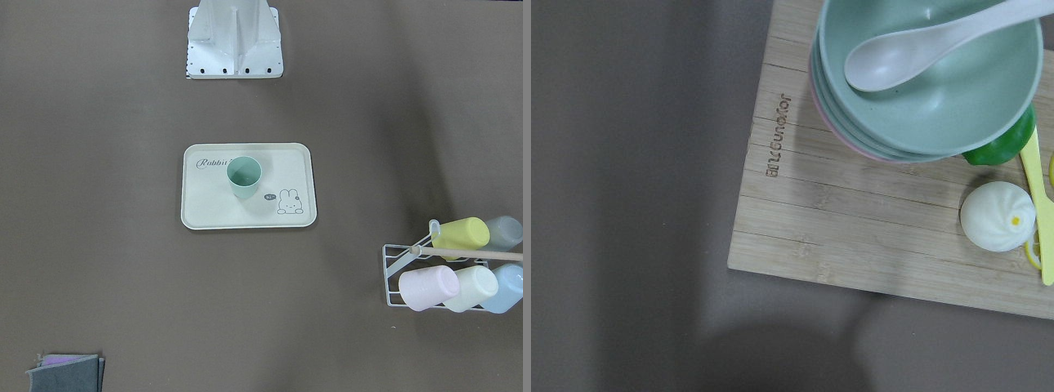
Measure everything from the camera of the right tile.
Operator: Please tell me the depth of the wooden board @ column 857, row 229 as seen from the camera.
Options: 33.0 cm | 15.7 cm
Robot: 33.0 cm
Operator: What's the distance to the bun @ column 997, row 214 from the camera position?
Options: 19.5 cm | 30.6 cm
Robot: 30.6 cm
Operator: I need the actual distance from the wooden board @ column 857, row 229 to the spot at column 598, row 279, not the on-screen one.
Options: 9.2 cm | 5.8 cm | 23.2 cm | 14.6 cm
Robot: 23.2 cm
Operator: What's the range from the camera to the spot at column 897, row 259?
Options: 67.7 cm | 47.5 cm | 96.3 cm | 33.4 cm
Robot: 33.4 cm
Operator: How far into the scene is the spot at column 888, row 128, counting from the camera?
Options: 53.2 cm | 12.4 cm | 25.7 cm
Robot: 25.7 cm
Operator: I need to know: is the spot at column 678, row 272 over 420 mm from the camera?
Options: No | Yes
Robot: No
